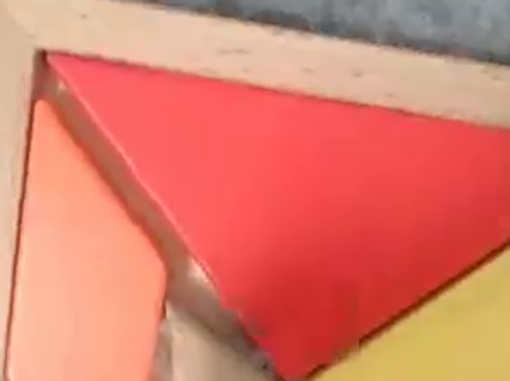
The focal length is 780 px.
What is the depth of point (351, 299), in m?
0.139
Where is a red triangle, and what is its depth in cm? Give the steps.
Pixel: (327, 213)
Opposite edges: (294, 377), (341, 101)
Size in pixels = √((341 − 294)² + (377 − 101)²) = 280 px
Actual size ≈ 4.9 cm
Distance = focal length × actual size / size in pixels = 780 × 4.9 / 280 = 13.7 cm
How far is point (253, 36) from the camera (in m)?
0.127
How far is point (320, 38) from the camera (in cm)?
12.6
